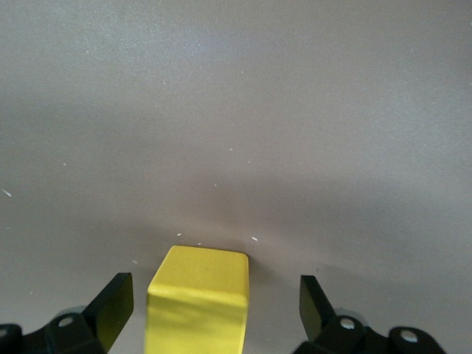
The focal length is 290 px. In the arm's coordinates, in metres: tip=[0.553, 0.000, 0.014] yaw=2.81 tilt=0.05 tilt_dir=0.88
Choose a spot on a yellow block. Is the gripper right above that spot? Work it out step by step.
Yellow block: pixel (199, 287)
Where the gripper would land: (219, 282)
Gap right in the picture ≈ -0.007 m
Gap up in the picture ≈ 0.011 m
Picture right, in the arm's axes = (cos(yaw), sin(yaw)) = (cos(2.81), sin(2.81)) = (-0.946, 0.326)
Picture up, in the arm's axes = (-sin(yaw), cos(yaw)) = (-0.326, -0.946)
Move = gap right × picture right + gap up × picture up = -0.007 × (-0.946, 0.326) + 0.011 × (-0.326, -0.946) = (0.003, -0.013) m
Target = tip + move = (0.553, 0.000) + (0.003, -0.013) = (0.556, -0.013) m
Distance to move = √(0.003² + (-0.013)²) = 0.013 m
Lined up (within 0.02 m)? 0.013 < 0.02, so yes
